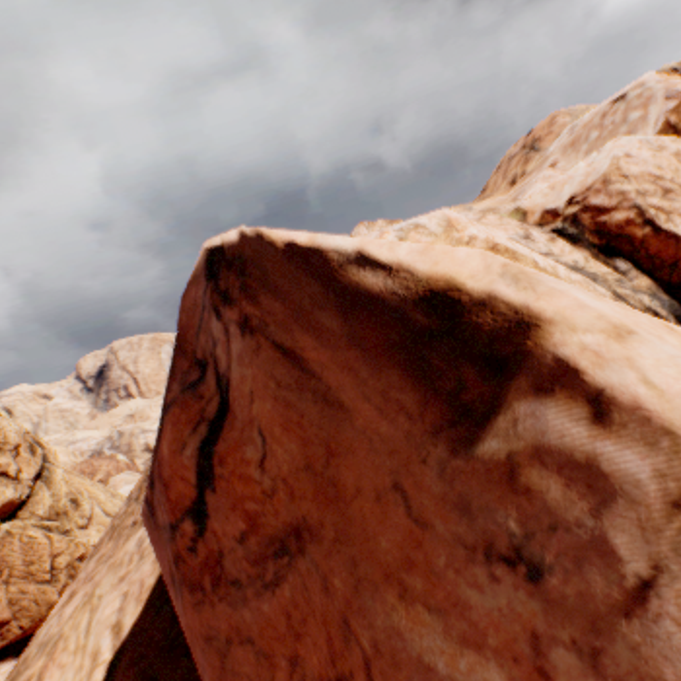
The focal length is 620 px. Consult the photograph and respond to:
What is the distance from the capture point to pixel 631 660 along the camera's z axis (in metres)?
3.55

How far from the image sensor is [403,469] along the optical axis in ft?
15.9

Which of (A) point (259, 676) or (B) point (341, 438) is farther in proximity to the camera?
(A) point (259, 676)

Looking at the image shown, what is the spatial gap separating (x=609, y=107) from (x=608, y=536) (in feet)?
72.3

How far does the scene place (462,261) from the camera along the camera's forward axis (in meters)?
4.56

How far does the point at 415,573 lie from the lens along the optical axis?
15.6 ft

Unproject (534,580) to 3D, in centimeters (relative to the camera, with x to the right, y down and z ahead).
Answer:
(130, 161, 397)

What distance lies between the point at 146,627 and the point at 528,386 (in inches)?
392

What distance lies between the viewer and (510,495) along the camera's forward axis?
4090 mm

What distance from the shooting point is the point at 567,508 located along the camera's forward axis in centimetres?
380

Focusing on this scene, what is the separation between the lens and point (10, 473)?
61.3m

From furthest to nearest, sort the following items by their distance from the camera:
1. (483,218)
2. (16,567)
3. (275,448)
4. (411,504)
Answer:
1. (16,567)
2. (483,218)
3. (275,448)
4. (411,504)

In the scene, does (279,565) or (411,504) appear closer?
(411,504)

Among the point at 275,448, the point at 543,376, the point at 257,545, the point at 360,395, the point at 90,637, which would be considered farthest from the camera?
the point at 90,637

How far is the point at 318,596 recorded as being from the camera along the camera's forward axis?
592 centimetres

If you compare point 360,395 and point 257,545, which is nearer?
point 360,395

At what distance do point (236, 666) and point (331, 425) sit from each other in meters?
3.90

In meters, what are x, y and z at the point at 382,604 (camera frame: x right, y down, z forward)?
(0.37, 2.17, 5.05)

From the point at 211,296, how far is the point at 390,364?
9.34 ft

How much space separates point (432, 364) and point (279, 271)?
5.69 ft

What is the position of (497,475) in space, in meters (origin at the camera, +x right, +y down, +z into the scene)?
(1.10, 0.94, 4.18)

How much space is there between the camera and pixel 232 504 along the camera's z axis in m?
6.92

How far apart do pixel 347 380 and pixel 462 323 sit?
1301 millimetres
